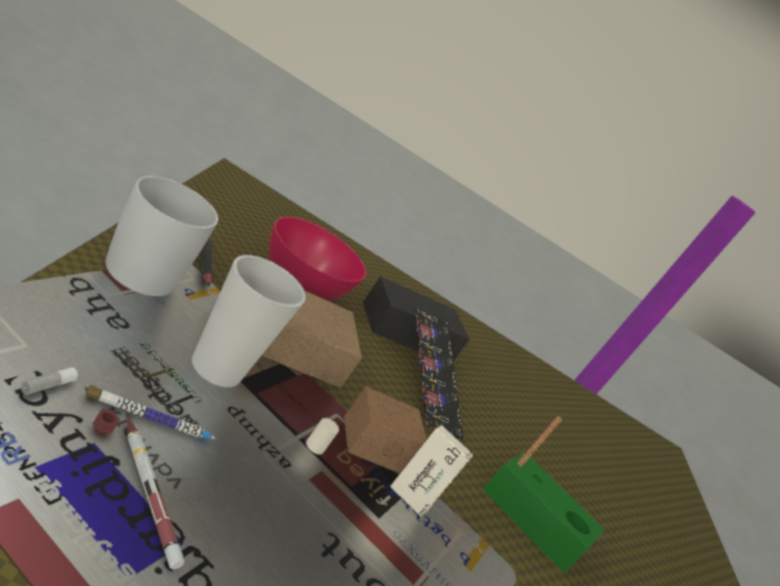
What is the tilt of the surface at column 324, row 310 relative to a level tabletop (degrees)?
0°.

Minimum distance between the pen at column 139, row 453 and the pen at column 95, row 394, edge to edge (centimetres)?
0.6 cm.

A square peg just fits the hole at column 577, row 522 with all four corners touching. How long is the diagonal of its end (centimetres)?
2.9 cm.

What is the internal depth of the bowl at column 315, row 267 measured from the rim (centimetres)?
5.2 cm.

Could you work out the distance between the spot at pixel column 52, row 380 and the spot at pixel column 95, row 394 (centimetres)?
3.5 cm.

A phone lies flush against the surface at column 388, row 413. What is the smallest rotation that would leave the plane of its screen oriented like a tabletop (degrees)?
0°.

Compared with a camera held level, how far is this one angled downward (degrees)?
22°.

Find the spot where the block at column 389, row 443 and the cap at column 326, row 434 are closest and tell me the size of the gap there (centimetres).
2.9 cm.

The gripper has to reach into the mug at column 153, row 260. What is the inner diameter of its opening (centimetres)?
8.1 cm.

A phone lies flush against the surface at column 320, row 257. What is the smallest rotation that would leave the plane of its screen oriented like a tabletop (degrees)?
63°.

